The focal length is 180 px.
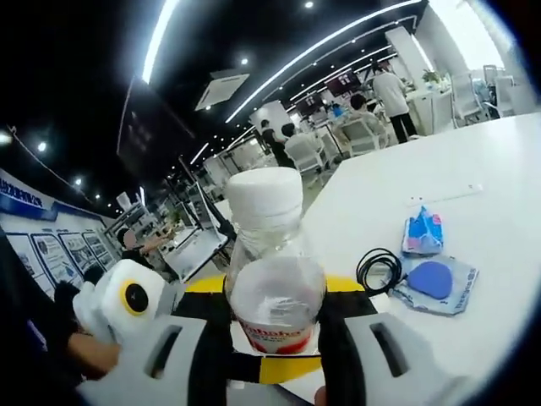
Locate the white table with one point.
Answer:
(473,168)

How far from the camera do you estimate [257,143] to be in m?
5.40

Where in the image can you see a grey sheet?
[461, 293]

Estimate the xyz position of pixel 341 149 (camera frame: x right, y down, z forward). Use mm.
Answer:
(1504, -1118, 3697)

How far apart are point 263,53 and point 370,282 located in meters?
3.93

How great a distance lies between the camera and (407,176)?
56.0cm

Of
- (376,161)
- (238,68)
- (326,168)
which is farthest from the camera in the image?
(326,168)

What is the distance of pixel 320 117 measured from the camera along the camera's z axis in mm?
3424

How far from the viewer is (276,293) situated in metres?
0.08

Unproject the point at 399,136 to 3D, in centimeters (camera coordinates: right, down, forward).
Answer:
(196.7, -98.2, 217.0)

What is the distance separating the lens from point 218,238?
697 mm

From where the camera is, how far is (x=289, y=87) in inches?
206.80

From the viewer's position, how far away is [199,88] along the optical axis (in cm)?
255.8

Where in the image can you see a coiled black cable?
[377,269]

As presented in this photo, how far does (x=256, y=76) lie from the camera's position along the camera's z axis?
3.58m

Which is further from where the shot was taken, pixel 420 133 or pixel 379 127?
pixel 420 133

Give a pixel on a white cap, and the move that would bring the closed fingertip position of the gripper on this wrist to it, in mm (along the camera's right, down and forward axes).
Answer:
(265, 196), offset (-15, -56, -51)

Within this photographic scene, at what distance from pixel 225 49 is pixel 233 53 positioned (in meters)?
0.26

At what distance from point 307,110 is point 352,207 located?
336.2 centimetres

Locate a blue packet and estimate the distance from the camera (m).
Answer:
(421, 233), 0.298 m

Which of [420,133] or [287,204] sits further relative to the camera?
[420,133]

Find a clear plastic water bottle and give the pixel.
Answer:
[271, 292]

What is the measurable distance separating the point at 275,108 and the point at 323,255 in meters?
6.04
